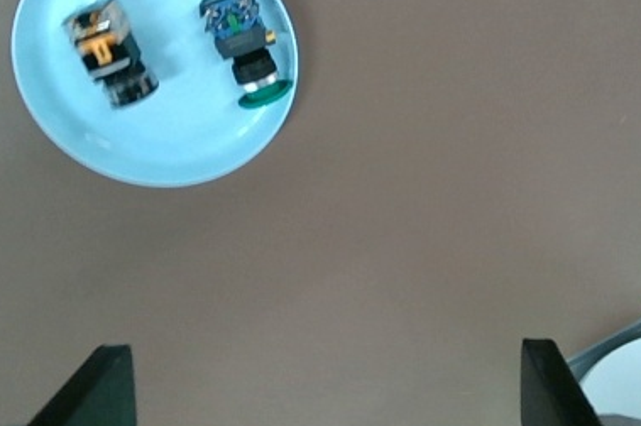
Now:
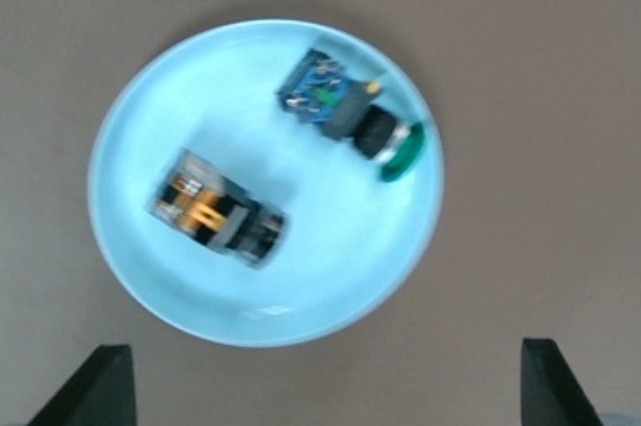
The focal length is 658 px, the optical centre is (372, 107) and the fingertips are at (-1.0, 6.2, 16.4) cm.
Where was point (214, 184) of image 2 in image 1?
[119, 33]
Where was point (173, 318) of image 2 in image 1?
[34, 108]
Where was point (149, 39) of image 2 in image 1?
out of view
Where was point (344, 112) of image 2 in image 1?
[238, 40]
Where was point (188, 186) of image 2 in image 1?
[101, 23]
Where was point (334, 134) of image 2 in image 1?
[223, 51]
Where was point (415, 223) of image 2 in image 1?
[241, 148]
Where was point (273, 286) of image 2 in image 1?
[118, 129]
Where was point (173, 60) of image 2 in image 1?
out of view
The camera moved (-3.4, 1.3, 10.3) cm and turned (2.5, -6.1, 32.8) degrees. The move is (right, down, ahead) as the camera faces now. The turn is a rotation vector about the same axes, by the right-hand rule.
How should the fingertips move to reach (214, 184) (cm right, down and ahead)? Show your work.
In image 1: (119, 33)
Lens distortion: small, but the parallax is too slight for a reliable depth
Estimated depth ≈ 33.0 cm
Right of the camera = (x - centre x) * depth / focal length = (214 - 372) * 33.0 / 658 = -7.9 cm
Down from the camera = (y - centre y) * depth / focal length = (184 - 107) * 33.0 / 658 = 3.9 cm
From the fingertips = (right, down, depth) - fingertips = (-7.9, 3.9, 33.0) - (-1.0, 6.2, 16.4) = (-6.9, -2.3, 16.6) cm
If I closed now, would that point be between the fingertips? no
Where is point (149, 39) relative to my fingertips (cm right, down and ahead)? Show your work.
In image 1: out of view, so can't triangulate
Estimated depth ≈ 33.6 cm
Right of the camera = (x - centre x) * depth / focal length = (149 - 372) * 33.6 / 658 = -11.4 cm
Down from the camera = (y - centre y) * depth / focal length = (39 - 107) * 33.6 / 658 = -3.5 cm
From the fingertips = (right, down, depth) - fingertips = (-11.4, -3.5, 33.6) - (-1.0, 6.2, 16.4) = (-10.4, -9.7, 17.2) cm
If I closed now, would that point be between the fingertips? no
